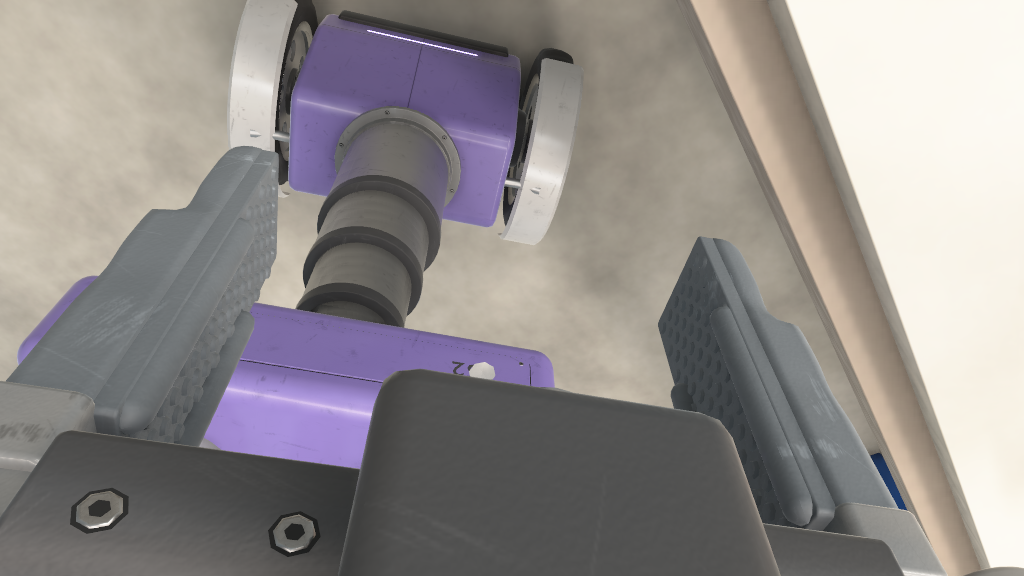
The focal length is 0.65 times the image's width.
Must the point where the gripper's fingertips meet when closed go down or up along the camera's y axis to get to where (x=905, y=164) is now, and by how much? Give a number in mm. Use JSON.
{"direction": "up", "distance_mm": 89}

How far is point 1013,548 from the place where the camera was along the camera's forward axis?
862 millimetres

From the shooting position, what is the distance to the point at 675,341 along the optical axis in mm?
157

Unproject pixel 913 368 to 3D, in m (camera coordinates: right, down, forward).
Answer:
(0.418, 0.084, 0.698)

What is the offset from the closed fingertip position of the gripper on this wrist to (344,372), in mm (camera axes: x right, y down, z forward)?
(-115, 71, 327)

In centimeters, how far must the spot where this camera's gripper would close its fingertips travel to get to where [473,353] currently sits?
38.0

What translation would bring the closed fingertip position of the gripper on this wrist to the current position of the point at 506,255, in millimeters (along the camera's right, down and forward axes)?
(-7, -68, 1449)

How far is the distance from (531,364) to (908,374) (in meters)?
0.479

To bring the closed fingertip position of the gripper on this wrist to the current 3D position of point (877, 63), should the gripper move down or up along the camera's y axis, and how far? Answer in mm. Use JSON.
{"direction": "up", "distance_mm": 153}

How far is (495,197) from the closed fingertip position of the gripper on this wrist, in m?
0.948

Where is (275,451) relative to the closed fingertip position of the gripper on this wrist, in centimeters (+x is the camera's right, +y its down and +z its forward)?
(-16.8, 13.1, 33.7)

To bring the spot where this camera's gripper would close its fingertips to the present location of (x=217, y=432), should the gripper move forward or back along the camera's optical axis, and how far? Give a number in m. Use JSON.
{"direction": "forward", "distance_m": 0.324}

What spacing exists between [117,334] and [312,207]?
4.921 feet

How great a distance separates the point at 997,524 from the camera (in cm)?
83.0

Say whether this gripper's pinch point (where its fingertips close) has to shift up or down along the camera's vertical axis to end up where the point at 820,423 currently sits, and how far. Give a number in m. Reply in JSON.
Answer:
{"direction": "down", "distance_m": 0.032}

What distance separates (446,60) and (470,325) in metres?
0.790

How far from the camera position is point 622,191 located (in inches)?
59.33

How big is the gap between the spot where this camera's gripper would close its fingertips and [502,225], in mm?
1406

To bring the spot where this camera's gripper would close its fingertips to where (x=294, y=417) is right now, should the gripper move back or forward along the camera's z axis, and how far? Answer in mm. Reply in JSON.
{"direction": "forward", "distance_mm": 315}

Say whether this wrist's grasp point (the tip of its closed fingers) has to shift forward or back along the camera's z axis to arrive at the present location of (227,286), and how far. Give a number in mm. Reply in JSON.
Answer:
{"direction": "back", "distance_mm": 46}
